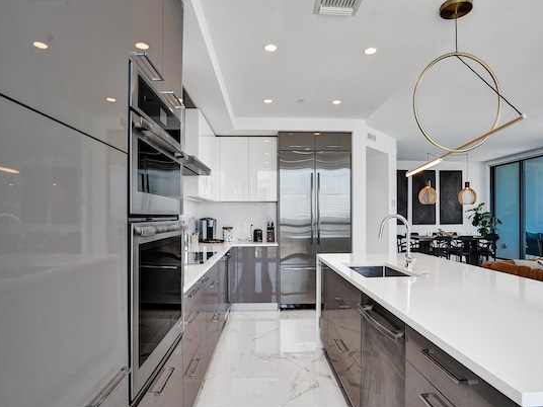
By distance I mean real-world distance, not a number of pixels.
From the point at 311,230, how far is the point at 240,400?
270 cm

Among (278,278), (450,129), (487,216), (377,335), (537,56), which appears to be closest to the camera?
(377,335)

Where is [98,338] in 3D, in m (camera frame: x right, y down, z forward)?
(-0.45, 0.35, 0.92)

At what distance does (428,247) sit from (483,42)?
6.33 meters

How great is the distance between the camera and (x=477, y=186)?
30.7 ft

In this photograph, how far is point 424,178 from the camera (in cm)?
922

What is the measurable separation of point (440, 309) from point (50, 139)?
1436 mm

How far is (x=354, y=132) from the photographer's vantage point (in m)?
4.84

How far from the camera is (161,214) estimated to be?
1.49m

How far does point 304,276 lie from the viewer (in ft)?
15.8

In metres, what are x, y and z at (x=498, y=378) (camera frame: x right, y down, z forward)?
(0.53, 0.41, 0.81)

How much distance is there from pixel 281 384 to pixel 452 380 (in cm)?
187

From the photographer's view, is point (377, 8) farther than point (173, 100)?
Yes

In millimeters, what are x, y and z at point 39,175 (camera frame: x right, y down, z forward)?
(-435, -52, 669)

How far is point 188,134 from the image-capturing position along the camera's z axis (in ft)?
12.1

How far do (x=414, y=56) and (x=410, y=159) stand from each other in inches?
269

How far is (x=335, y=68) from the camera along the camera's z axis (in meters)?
3.15

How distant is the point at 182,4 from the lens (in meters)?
1.99

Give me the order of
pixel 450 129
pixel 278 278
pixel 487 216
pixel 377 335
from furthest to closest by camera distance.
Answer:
pixel 487 216
pixel 450 129
pixel 278 278
pixel 377 335

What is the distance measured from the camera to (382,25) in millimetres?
2401

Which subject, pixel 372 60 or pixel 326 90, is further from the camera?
pixel 326 90

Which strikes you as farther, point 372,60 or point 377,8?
point 372,60

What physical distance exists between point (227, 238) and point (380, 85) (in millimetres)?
2908
